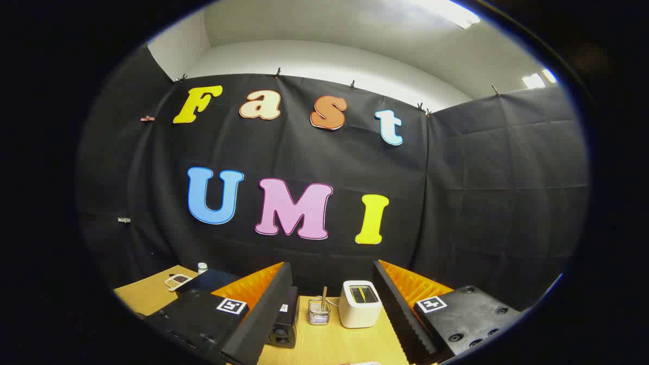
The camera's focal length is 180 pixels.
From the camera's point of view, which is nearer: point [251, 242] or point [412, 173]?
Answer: point [251, 242]
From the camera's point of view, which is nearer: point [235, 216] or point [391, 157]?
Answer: point [235, 216]
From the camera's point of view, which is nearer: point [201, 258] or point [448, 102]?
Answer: point [201, 258]
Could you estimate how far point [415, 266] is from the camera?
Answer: 89.4 cm
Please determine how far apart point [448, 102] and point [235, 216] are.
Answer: 201.2 cm
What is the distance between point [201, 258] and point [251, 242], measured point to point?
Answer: 36.2 cm
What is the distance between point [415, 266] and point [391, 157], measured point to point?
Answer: 80.0 cm
